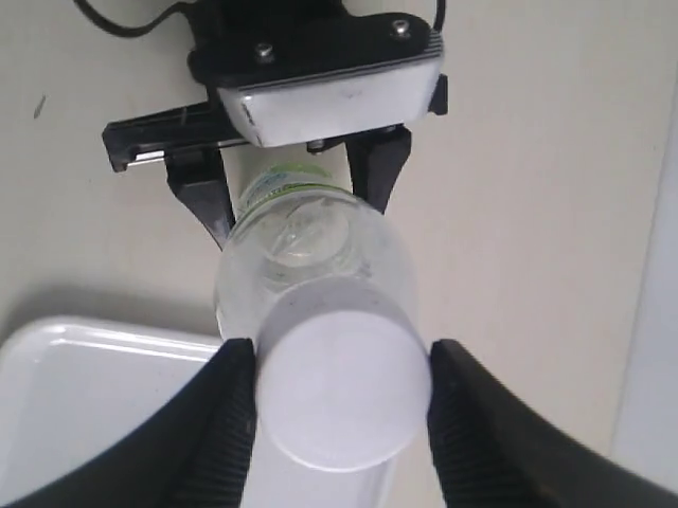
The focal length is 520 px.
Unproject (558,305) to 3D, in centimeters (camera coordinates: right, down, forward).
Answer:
(18.2, 5.8, 43.1)

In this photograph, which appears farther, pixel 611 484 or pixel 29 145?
pixel 29 145

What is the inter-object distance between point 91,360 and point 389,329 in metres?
0.246

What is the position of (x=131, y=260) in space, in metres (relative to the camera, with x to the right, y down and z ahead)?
(-0.119, 0.015, 0.304)

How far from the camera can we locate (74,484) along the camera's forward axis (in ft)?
0.216

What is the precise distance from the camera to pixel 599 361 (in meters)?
0.454

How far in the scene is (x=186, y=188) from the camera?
24.0 cm

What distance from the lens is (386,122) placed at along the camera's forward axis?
18.0 centimetres

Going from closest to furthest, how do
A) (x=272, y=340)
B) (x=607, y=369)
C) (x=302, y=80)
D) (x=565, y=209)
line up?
(x=272, y=340) < (x=302, y=80) < (x=565, y=209) < (x=607, y=369)

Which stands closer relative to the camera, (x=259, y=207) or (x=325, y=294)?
(x=325, y=294)

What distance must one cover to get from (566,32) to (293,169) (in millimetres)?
263

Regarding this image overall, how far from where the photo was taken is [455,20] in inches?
14.54

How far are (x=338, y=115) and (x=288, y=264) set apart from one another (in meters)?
0.054

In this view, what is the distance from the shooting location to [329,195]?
17.2 centimetres

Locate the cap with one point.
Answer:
[341,386]

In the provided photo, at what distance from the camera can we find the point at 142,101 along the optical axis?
0.300 meters

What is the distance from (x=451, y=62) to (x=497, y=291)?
0.175m

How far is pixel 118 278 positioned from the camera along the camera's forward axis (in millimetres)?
302
